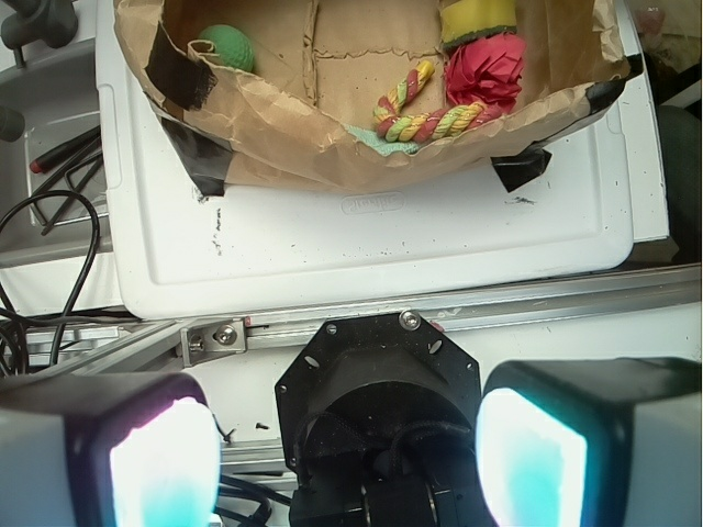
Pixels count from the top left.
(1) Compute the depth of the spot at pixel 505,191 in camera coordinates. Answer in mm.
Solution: 285 millimetres
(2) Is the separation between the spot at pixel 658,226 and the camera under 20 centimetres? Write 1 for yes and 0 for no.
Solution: 0
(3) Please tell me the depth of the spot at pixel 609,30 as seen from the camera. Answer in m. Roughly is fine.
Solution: 0.17 metres
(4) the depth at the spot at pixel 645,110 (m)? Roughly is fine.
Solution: 0.28 metres
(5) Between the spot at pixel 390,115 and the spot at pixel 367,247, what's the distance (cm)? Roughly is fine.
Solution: 10 centimetres
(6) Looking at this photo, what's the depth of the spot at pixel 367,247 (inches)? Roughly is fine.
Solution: 11 inches
